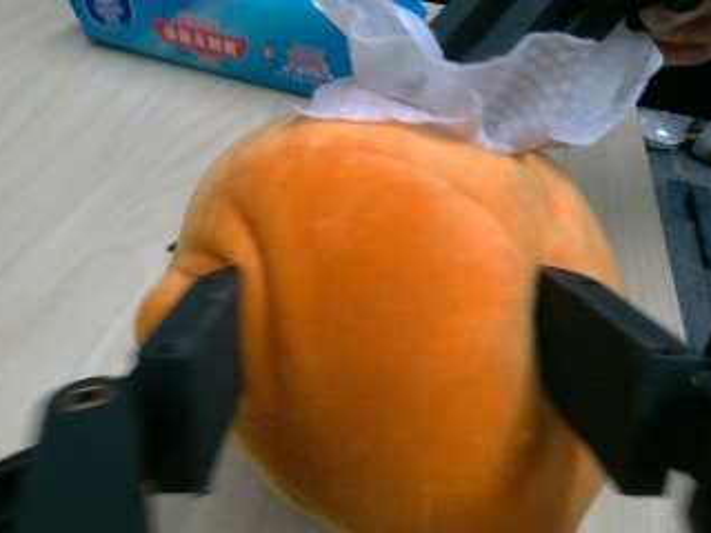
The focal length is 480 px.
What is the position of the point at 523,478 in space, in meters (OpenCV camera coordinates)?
(0.029, 0.037, 0.084)

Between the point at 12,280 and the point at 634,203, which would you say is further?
the point at 634,203

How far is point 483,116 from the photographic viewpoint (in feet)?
0.39

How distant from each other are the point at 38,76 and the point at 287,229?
0.29 metres

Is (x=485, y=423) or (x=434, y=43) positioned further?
(x=434, y=43)

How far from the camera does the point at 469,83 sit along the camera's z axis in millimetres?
114

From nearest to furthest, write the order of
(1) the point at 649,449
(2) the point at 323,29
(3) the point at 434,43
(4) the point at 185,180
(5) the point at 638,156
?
1. (1) the point at 649,449
2. (3) the point at 434,43
3. (4) the point at 185,180
4. (2) the point at 323,29
5. (5) the point at 638,156

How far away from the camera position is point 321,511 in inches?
3.41

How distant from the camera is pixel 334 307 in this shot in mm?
84

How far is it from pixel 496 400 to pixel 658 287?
0.614 feet

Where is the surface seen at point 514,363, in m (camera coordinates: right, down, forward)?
(0.028, 0.017, 0.085)

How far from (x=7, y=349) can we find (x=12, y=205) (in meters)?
0.08

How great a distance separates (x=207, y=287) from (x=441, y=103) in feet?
0.23

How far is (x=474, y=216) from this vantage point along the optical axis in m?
0.09

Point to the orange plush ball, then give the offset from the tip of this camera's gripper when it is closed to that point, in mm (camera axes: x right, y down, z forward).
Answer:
[378, 334], offset (-4, 4, -31)

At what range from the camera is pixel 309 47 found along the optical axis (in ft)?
0.89

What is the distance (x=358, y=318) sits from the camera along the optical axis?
0.08 meters

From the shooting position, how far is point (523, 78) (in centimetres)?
11.7
